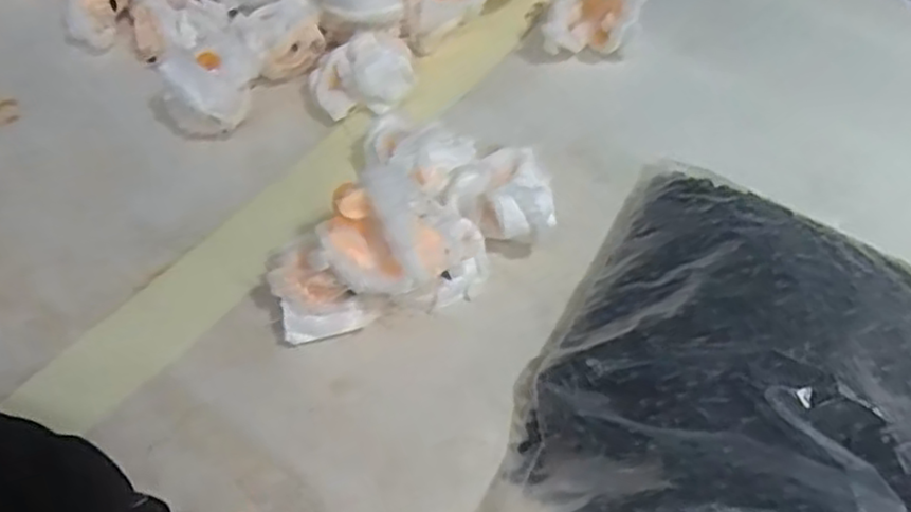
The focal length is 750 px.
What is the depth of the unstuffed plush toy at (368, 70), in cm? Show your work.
Endpoints: (308, 78), (414, 78)
True size ≈ 6.3 cm
Size in the image = 414 - 308 = 106 px
Depth = focal length · true size / size in the image = 750 · 6.3 / 106 = 44.6 cm
